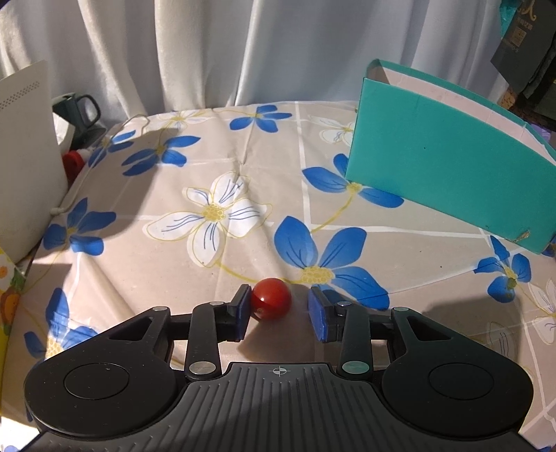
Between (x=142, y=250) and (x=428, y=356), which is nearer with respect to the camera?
(x=428, y=356)

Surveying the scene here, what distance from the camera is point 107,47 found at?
255 mm

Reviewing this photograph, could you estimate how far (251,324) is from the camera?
0.507 feet

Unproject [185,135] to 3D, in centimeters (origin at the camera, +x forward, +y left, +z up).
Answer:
(32.5, 12.8, 12.9)

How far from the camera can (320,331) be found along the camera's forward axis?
0.340 feet

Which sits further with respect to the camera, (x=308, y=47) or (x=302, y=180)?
(x=308, y=47)

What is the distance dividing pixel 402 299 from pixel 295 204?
0.404 feet

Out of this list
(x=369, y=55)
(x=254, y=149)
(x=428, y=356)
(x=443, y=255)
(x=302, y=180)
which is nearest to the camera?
(x=428, y=356)

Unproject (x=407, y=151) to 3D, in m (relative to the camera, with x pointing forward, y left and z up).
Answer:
(0.213, -0.120, 0.073)

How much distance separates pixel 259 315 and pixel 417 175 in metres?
0.197

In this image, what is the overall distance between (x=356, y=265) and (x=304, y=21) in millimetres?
379

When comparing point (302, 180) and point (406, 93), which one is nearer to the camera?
point (406, 93)

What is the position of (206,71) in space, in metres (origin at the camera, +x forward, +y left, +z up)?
(0.345, 0.114, 0.249)

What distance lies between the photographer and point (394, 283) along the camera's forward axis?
0.585 feet

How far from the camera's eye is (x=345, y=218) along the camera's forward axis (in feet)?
0.732

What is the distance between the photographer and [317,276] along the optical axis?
7.16 inches

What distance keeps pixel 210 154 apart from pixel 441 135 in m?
0.246

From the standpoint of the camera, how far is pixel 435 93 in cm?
31.1

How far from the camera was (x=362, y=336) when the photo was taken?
76mm

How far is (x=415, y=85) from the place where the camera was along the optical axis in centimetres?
31.7

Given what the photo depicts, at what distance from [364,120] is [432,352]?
206mm

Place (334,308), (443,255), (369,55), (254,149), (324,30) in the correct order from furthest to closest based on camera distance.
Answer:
(369,55)
(324,30)
(254,149)
(443,255)
(334,308)

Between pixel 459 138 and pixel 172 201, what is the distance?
0.272 metres
